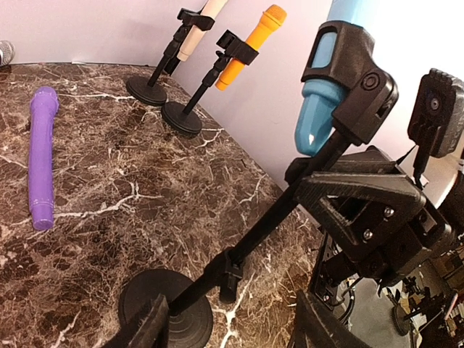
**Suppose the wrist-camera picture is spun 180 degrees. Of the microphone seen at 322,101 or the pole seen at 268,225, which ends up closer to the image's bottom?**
The microphone

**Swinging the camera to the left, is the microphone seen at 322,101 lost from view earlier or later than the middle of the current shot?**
Earlier

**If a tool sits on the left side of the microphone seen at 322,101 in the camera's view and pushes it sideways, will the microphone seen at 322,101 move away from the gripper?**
Yes

